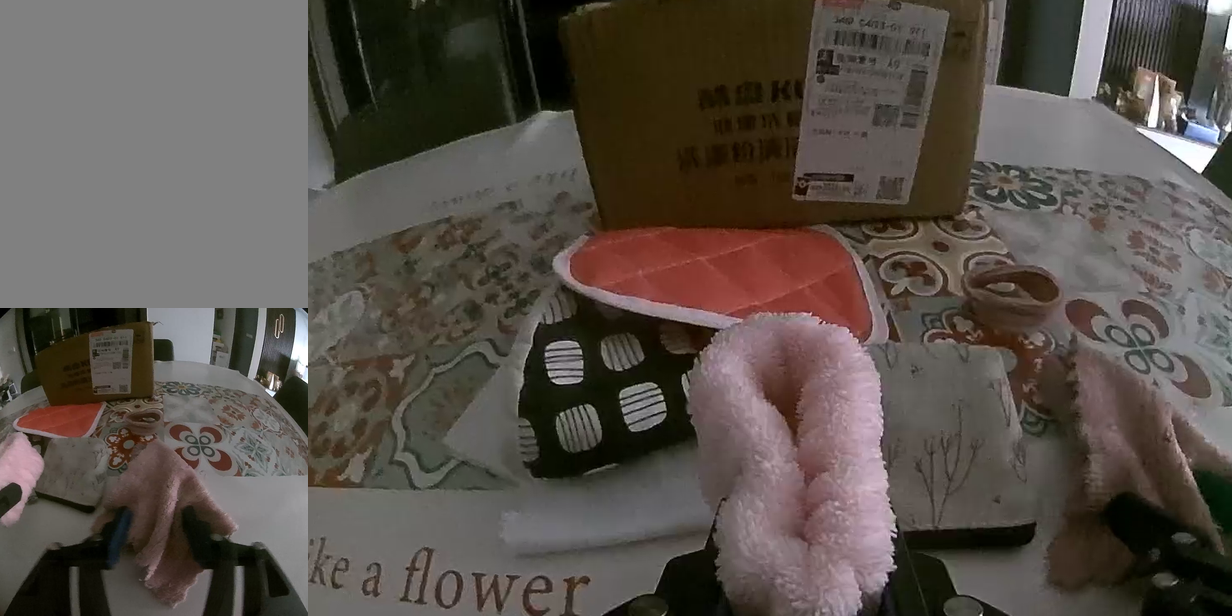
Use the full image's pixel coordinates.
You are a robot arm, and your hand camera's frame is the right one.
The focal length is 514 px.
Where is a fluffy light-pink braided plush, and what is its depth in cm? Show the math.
Position in the image: (799, 477)
Edges: (714, 510), (888, 491)
Apparent size = sqrt((888 - 714)^2 + (510 - 491)^2) = 175 px
True size: about 3.4 cm
Depth = focal length * true size / apparent size = 514 * 3.4 / 175 = 10.0 cm
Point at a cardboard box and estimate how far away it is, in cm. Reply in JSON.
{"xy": [777, 102], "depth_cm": 24.9}
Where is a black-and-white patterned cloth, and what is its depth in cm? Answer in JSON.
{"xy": [602, 393], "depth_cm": 17.7}
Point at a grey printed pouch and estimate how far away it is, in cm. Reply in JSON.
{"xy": [948, 451], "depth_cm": 18.0}
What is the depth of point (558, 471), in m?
0.171
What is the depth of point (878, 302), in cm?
25.1
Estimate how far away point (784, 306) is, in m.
0.219
